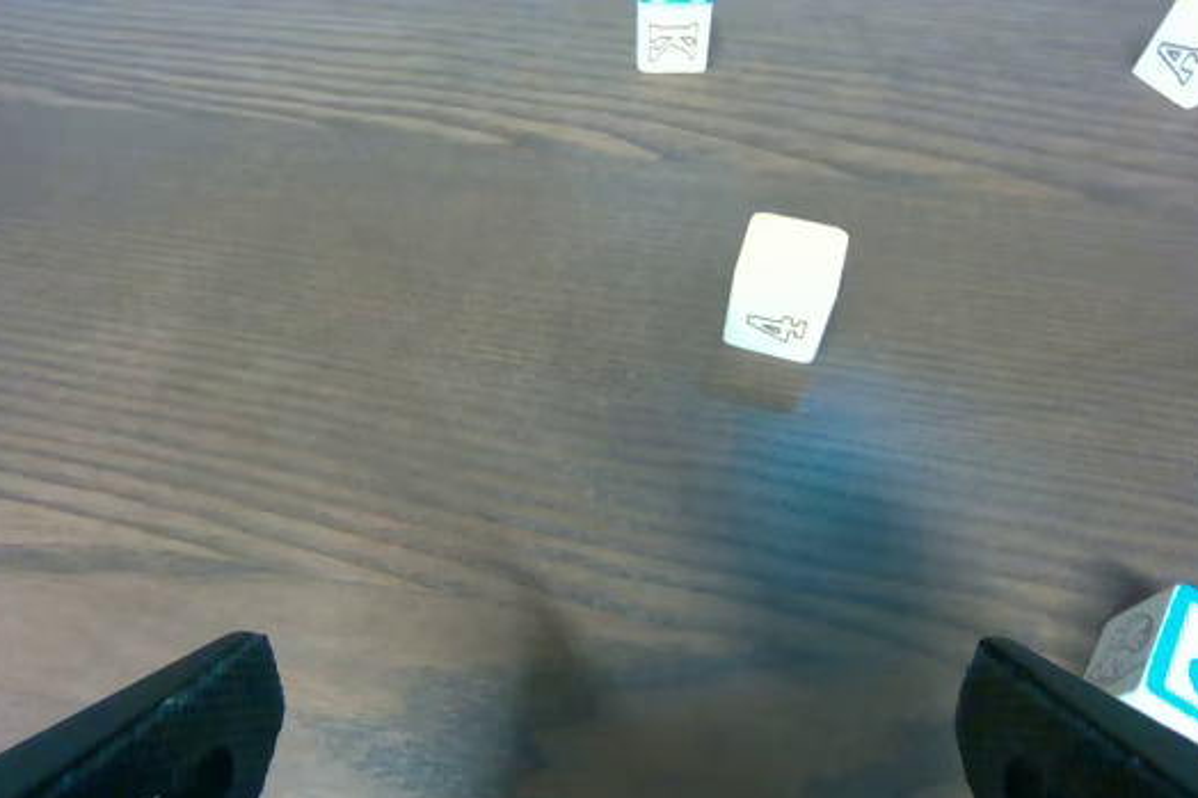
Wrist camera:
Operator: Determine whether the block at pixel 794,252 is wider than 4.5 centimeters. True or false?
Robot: False.
